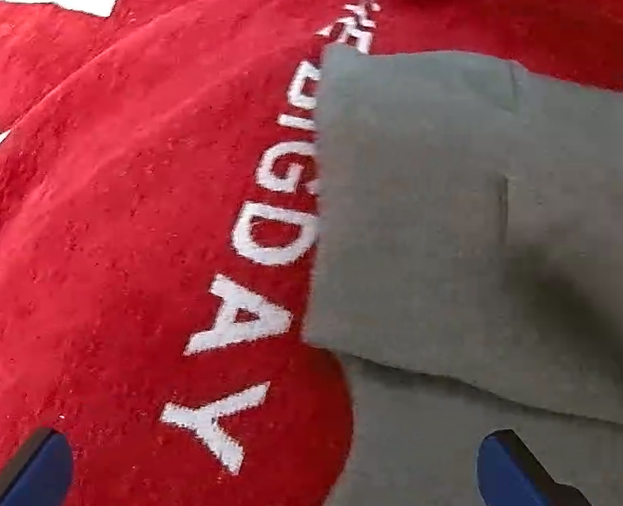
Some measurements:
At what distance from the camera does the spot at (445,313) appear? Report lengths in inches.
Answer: approximately 7.0 inches
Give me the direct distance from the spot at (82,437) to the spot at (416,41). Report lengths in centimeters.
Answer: approximately 26.7 centimeters
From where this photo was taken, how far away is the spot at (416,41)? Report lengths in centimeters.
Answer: approximately 26.4 centimeters
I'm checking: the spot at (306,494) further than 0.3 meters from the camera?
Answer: no
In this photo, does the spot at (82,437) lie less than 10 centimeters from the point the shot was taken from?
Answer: no
